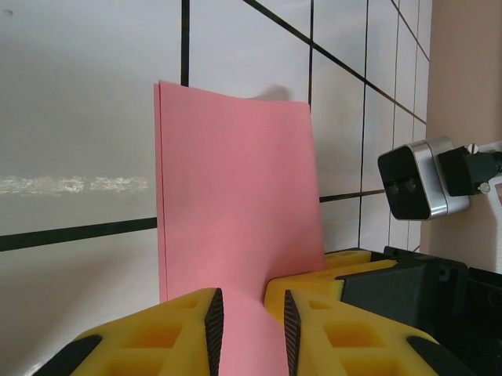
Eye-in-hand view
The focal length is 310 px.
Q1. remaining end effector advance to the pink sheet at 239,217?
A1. about 0.057m

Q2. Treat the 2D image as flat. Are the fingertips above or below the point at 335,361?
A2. above

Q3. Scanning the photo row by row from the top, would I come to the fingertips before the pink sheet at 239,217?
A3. no

